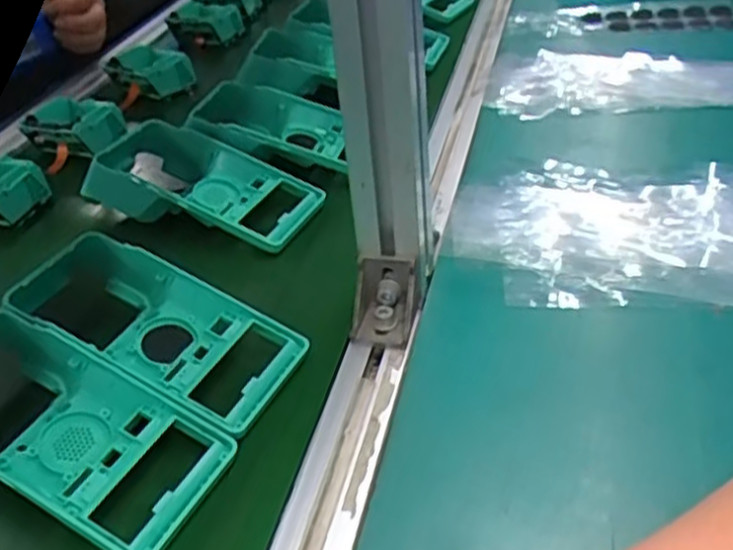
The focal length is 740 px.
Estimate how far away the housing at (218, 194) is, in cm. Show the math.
Edges: (102, 151), (301, 230)
True span: about 17.3 cm
Span in the image = sqrt((301 - 102)^2 + (230 - 151)^2) = 214 px
Distance from the camera = focal length * true span / span in the image = 740 * 17.3 / 214 = 59.8 cm
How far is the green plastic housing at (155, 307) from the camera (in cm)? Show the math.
Edges: (49, 259), (278, 392)
True span: about 16.2 cm
Span in the image = sqrt((278 - 49)^2 + (392 - 259)^2) = 265 px
Distance from the camera = focal length * true span / span in the image = 740 * 16.2 / 265 = 45.2 cm
